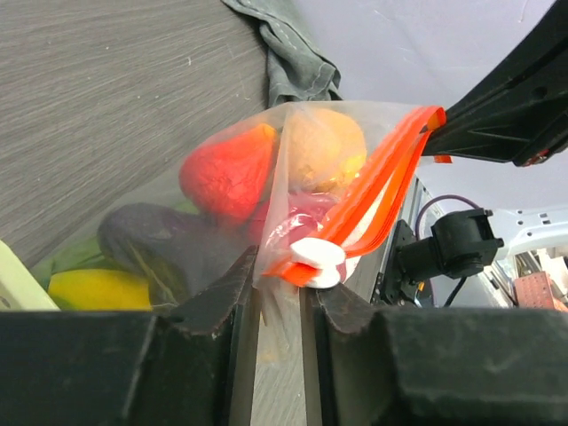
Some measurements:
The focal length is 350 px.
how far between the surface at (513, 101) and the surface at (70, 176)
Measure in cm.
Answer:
32.4 centimetres
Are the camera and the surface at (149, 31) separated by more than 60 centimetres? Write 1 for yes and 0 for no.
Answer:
0
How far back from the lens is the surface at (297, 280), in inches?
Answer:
4.1 inches
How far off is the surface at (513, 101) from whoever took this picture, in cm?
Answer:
22.1 centimetres
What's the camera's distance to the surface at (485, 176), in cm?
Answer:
76.7 centimetres
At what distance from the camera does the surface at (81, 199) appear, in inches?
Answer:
10.7 inches
